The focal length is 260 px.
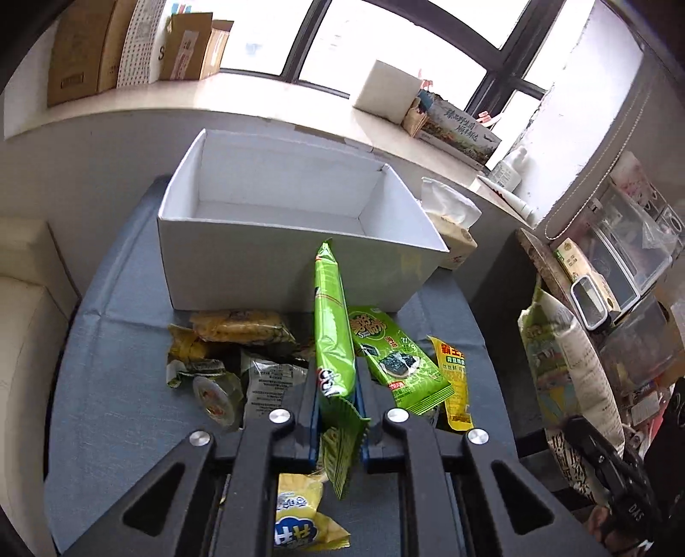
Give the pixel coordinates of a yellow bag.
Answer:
(300, 527)

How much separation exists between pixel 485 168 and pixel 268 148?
2.777 feet

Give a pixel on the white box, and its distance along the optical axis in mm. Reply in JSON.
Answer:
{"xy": [296, 274], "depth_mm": 246}

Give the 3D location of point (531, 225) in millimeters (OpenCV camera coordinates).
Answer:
(572, -213, 604)

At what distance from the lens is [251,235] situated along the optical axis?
0.632 feet

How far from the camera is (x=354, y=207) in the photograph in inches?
17.11

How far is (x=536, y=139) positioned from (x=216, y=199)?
917 mm

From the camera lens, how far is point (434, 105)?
569mm

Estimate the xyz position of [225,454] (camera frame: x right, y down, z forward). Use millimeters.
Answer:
(-32, 45, 60)

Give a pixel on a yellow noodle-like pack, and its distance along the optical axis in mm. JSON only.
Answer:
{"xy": [240, 328], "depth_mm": 199}

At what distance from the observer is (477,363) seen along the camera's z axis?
0.356 meters

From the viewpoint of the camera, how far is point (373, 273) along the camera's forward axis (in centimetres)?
27.3

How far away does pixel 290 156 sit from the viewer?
0.336m

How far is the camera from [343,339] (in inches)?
3.98

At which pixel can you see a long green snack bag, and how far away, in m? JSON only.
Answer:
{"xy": [332, 339], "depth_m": 0.101}

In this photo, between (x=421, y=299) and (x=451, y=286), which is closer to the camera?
(x=421, y=299)

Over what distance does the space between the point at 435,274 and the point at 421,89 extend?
0.620 meters

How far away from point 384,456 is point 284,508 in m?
0.122

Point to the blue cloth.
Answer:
(107,386)

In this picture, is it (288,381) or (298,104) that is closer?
(288,381)

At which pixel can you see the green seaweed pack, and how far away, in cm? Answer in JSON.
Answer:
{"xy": [394, 356], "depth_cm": 24.0}

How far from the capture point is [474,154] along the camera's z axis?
70.3 cm

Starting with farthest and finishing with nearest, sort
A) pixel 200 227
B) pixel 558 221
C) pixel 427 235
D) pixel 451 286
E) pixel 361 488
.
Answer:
pixel 558 221 → pixel 451 286 → pixel 427 235 → pixel 361 488 → pixel 200 227
